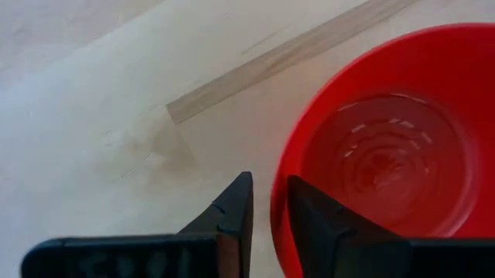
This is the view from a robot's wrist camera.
- How far would the fingers have to move in a straight line to touch the red bowl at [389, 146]?
- roughly 6 centimeters
